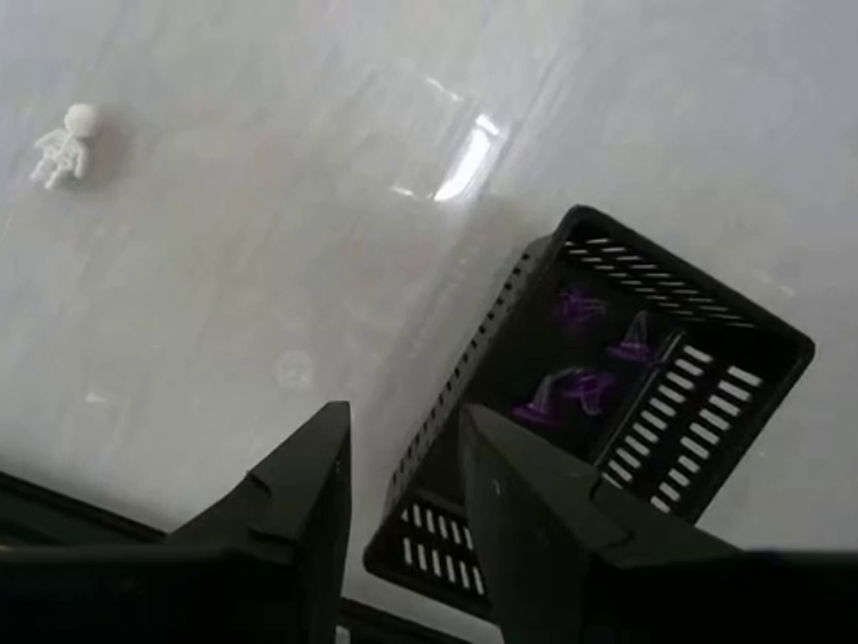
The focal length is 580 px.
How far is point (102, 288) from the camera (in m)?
0.24
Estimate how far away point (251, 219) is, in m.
0.24
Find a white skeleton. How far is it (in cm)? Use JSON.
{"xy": [61, 147], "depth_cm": 21.8}
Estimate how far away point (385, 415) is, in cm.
26.4
